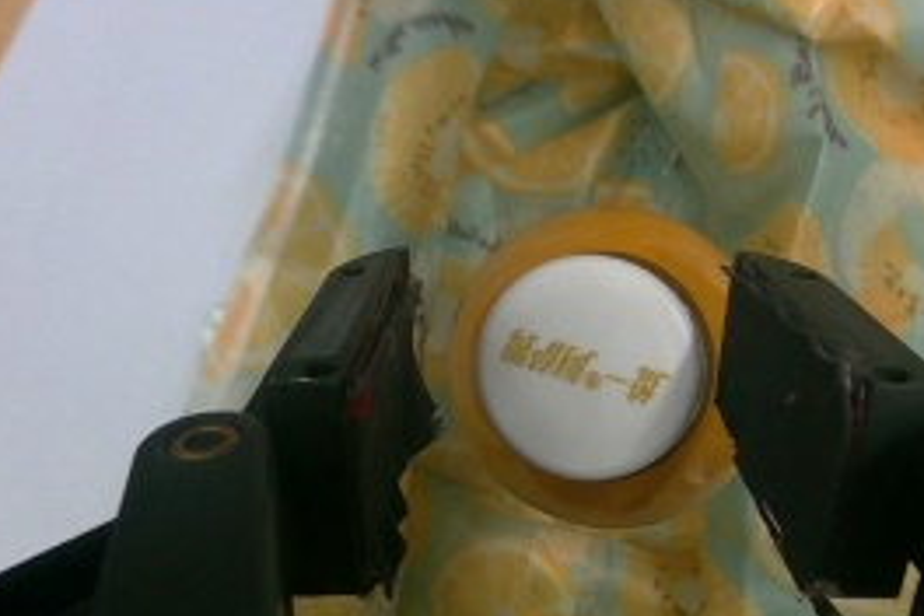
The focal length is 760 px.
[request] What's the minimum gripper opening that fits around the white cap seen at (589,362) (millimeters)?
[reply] 29
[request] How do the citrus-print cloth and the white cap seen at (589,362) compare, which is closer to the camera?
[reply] white cap
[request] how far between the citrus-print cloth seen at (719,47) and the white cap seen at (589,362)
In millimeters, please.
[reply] 127
